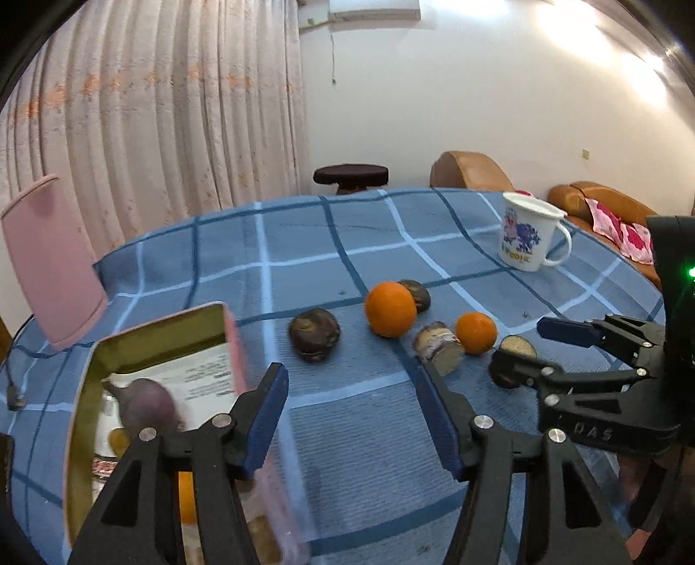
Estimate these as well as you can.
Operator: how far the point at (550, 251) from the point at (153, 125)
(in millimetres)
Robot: The point at (153, 125) lies at a distance from the point at (550, 251) of about 1426 mm.
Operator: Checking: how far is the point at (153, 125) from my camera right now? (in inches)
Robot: From the viewpoint of this photo, the point at (153, 125) is 28.8 in away.
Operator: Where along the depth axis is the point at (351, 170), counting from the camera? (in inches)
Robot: In this image, the depth of the point at (351, 170) is roughly 79.9 in.
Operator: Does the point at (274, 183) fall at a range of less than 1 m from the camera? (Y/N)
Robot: N
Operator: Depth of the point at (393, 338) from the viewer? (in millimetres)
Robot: Seen from the camera, the point at (393, 338) lies at a depth of 233 mm.
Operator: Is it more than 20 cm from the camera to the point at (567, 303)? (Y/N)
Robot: Y
